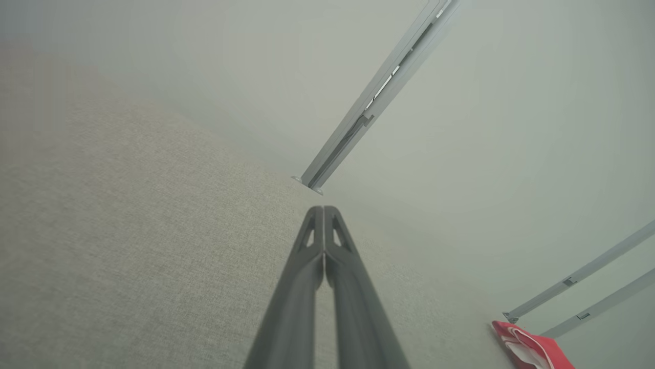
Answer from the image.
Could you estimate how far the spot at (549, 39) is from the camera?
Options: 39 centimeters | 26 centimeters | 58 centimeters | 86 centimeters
58 centimeters
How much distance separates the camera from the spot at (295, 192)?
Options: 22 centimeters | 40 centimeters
40 centimeters
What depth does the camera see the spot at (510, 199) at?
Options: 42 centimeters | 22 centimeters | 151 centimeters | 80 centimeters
80 centimeters
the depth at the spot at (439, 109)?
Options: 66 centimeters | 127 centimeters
66 centimeters
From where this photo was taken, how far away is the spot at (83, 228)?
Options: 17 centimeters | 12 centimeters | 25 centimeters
17 centimeters
